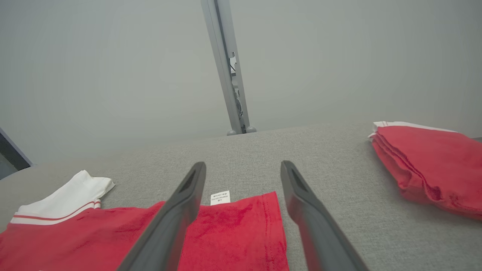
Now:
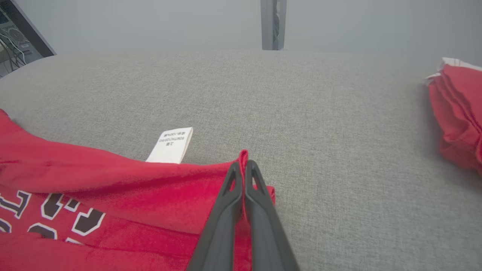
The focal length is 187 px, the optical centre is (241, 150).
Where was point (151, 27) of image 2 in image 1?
[130, 127]
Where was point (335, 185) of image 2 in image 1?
hidden
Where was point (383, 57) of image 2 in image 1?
[330, 125]
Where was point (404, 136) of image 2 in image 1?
[370, 189]
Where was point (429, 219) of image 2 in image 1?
[417, 259]
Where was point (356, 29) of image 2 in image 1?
[303, 103]
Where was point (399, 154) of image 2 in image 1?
[372, 206]
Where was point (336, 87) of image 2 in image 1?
[303, 158]
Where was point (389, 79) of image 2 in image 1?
[341, 143]
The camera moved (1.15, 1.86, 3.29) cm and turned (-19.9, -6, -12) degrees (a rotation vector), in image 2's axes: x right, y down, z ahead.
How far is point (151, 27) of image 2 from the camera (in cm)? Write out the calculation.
Same point in image 1: (130, 127)
Lens distortion: small
Without the rotation = (130, 127) rotated by (19.9, 6, 12) degrees = (157, 35)
Disparity in y = 35 - 27 = 8 px, too small to triangulate
Depth ~ 63.7 cm
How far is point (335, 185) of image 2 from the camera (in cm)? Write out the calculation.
Same point in image 1: hidden, so can't triangulate
Depth ~ 15.3 cm
